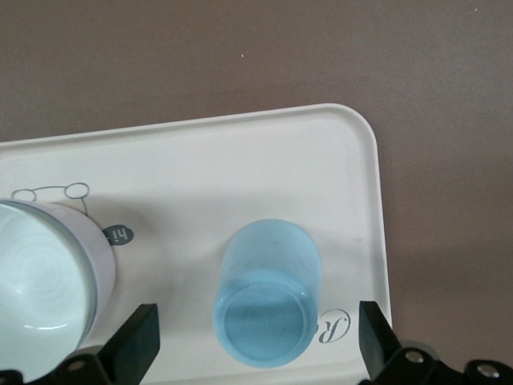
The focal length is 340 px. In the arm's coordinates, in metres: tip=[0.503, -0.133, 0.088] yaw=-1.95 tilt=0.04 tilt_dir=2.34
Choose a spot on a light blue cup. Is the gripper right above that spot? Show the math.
Light blue cup: at (266, 295)
Spot straight below the gripper: (260, 308)
Offset right in the picture ≈ 0.003 m
Offset up in the picture ≈ 0.006 m
Picture right, in the arm's axes = (cos(yaw), sin(yaw)) = (cos(-1.95), sin(-1.95)) = (-0.370, -0.929)
Picture up, in the arm's axes = (-sin(yaw), cos(yaw)) = (0.929, -0.370)
Move = offset right × picture right + offset up × picture up = 0.003 × (-0.370, -0.929) + 0.006 × (0.929, -0.370) = (0.004, -0.005) m
Target = tip + move = (0.503, -0.133) + (0.004, -0.005) = (0.507, -0.138) m
Distance to move = √(0.004² + (-0.005)²) = 0.006 m
Lined up (within 0.02 m)? 0.006 < 0.02, so yes
